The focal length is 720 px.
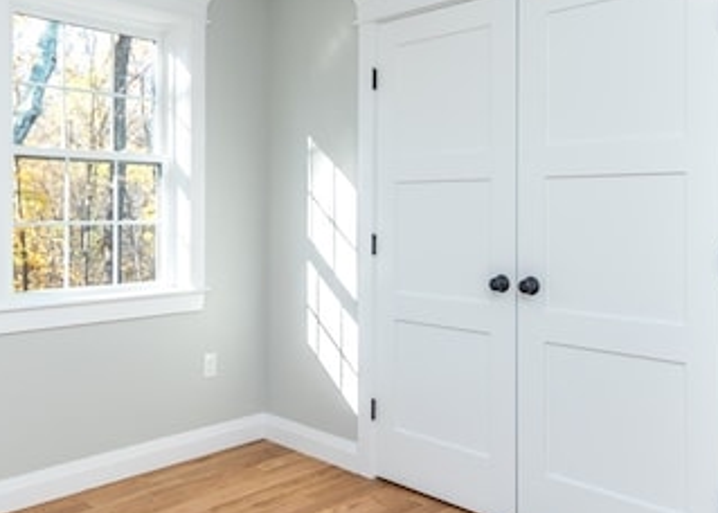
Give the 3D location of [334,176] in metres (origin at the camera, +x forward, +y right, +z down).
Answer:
(3.64, -0.12, -0.41)

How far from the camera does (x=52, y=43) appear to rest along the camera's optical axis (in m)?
3.33

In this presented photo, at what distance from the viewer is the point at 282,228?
3972 millimetres

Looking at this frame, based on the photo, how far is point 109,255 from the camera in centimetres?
358

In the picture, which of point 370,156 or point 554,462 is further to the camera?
point 370,156

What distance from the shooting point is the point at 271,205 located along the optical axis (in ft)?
13.2

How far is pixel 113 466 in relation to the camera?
138 inches

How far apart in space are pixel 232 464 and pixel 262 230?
3.98 ft

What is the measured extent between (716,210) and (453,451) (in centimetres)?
152

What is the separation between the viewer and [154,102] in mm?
3691

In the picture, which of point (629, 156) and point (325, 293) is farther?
point (325, 293)

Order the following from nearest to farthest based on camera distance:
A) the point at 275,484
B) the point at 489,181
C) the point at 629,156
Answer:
1. the point at 629,156
2. the point at 489,181
3. the point at 275,484

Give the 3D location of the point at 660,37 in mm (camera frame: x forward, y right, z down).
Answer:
(2340, 1024, -745)

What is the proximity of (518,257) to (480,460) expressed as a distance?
872 mm

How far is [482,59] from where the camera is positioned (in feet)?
9.53

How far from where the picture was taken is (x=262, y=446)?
13.1 ft

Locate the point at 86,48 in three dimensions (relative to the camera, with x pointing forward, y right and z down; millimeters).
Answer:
(3440, -1280, -993)

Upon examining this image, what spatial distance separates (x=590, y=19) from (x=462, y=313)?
4.26 feet

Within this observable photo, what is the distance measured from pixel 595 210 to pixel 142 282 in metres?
2.26

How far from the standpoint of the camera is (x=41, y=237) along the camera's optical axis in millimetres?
3334

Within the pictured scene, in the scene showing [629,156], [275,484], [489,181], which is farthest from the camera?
[275,484]

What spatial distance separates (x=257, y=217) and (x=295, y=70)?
0.83 metres

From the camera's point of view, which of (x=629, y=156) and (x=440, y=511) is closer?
(x=629, y=156)
